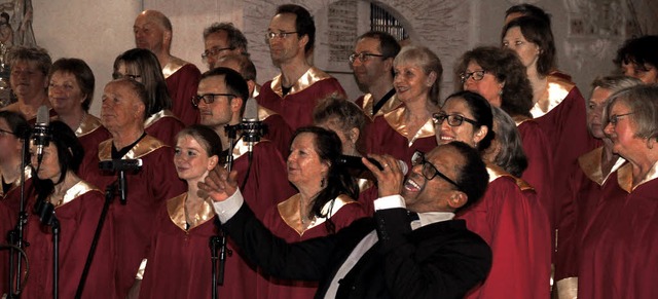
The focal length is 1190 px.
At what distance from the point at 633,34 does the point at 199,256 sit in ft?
23.1

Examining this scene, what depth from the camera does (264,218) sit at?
6.14 metres

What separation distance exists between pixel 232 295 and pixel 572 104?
228 cm

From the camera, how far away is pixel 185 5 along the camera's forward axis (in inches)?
383

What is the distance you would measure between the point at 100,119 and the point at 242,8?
2339mm

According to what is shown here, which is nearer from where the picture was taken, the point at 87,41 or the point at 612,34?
the point at 87,41

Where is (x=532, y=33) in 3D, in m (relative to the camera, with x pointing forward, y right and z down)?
(6.90, 1.18, -0.67)

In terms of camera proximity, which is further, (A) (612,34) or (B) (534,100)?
(A) (612,34)

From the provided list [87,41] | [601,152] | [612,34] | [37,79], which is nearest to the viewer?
[601,152]

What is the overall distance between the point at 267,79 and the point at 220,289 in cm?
387

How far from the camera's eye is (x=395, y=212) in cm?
399

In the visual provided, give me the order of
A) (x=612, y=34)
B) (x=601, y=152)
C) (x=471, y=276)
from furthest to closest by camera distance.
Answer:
1. (x=612, y=34)
2. (x=601, y=152)
3. (x=471, y=276)

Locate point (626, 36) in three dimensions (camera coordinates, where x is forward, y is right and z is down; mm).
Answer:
(11953, 2994, -1138)

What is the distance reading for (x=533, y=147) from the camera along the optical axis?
20.3ft

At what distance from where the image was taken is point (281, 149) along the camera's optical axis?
24.3 feet

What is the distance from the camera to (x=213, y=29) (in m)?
8.65

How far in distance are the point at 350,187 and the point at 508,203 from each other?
1006 millimetres

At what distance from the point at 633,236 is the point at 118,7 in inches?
226

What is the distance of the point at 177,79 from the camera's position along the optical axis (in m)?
8.39

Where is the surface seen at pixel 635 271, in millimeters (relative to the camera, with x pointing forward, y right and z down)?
(5168, 1335, 532)

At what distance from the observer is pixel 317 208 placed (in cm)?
586

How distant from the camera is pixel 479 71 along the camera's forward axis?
625cm
